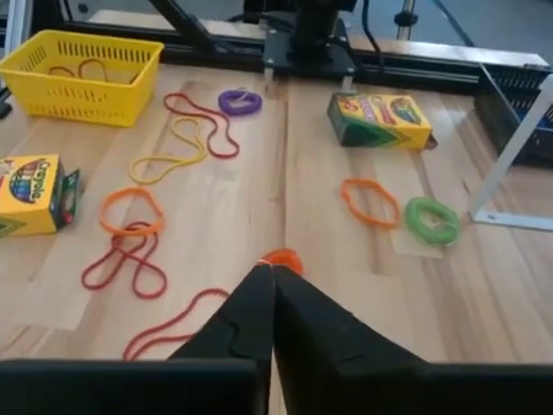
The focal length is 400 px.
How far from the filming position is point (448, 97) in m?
0.57

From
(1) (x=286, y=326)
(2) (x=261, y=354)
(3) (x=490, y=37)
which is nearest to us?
(2) (x=261, y=354)

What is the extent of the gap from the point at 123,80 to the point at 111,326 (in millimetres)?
338

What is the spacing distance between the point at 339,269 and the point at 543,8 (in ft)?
14.71

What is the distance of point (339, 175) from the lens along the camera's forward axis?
1.355 feet

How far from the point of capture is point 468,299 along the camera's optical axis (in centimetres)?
32.0

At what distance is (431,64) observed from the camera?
0.60 m

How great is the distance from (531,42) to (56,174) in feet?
11.93

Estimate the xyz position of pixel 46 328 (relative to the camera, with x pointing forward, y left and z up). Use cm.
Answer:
(25.3, 15.5, -8.1)

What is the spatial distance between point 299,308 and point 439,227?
327mm

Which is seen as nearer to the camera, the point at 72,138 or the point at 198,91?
the point at 72,138

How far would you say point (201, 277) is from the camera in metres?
0.30

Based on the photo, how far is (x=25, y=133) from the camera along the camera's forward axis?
401 millimetres

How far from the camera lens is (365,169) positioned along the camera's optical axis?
0.42 m

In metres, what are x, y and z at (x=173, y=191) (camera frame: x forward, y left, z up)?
(0.366, 0.097, 0.015)

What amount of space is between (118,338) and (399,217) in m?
0.26

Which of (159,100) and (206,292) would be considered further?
(159,100)

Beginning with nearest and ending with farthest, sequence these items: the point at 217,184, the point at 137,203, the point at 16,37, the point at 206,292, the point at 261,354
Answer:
1. the point at 261,354
2. the point at 206,292
3. the point at 137,203
4. the point at 217,184
5. the point at 16,37

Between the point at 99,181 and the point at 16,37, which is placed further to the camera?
the point at 16,37

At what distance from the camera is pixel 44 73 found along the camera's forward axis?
46.2 centimetres

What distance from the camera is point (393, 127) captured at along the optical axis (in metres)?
0.44

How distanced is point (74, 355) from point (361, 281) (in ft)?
0.70

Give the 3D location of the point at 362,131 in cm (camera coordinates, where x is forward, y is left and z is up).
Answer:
(44.3, -9.2, 8.2)
